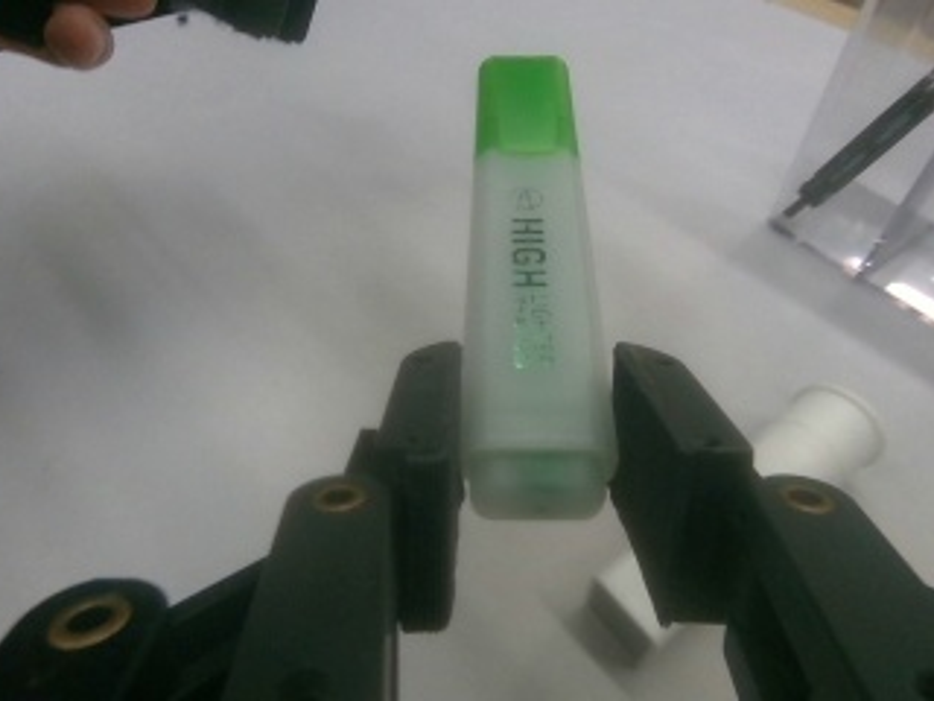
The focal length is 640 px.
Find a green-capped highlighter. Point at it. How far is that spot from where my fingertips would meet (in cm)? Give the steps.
Where the fingertips would meet: pixel (530, 387), depth: about 11.2 cm
Green-capped highlighter: pixel (538, 427), depth: about 8.1 cm
Forward = object depth - fingertip depth = 8.1 - 11.2 = -3.1 cm
Right of the fingertips: about -0.1 cm
Down from the fingertips: about 0.3 cm
Total distance = sqrt(forward^2 + right^2 + down^2) = sqrt((-3.1)^2 + (-0.1)^2 + 0.3^2) = 3.1 cm
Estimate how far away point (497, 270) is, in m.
0.097
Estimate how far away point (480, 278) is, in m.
0.097
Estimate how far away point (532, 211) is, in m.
0.108
